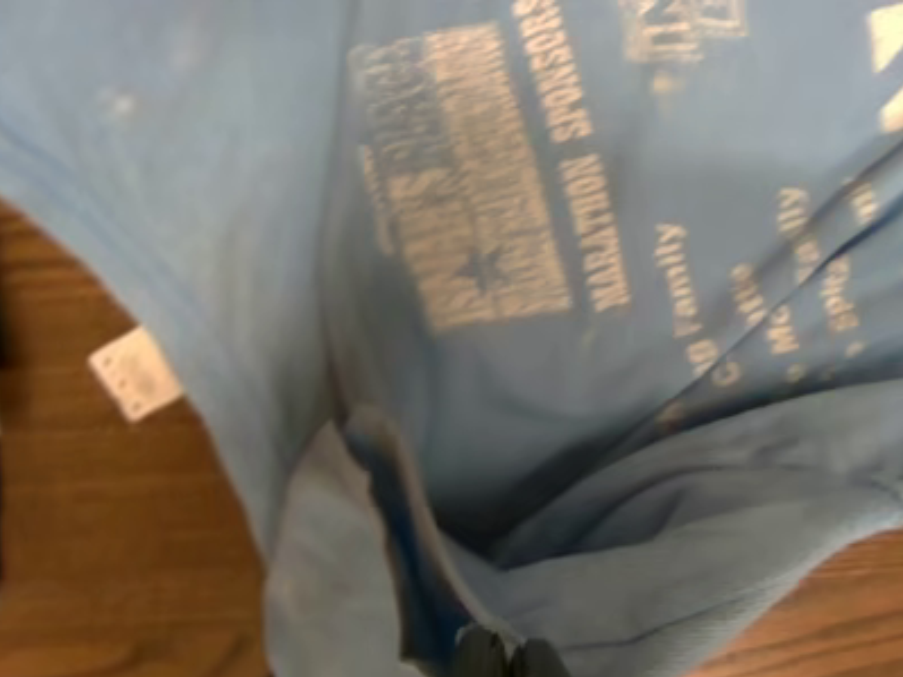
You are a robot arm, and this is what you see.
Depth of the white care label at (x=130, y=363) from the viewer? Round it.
roughly 25 cm
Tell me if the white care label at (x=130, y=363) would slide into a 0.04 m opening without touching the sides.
yes
